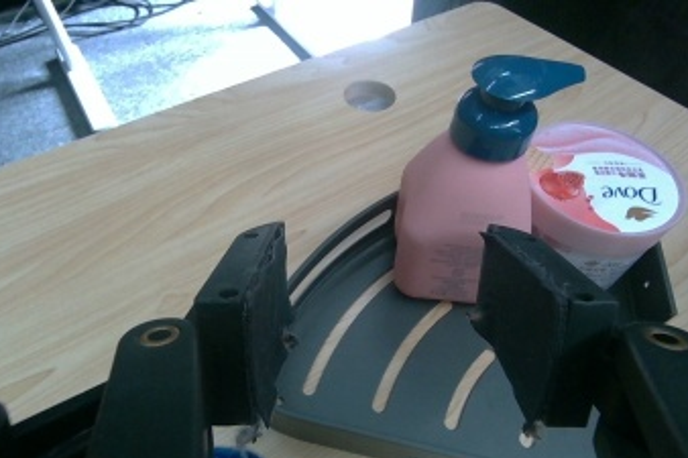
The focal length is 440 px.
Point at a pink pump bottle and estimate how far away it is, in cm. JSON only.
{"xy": [465, 178], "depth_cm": 21.2}
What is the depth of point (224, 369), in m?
0.08
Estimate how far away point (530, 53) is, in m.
0.48
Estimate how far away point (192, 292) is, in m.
0.29
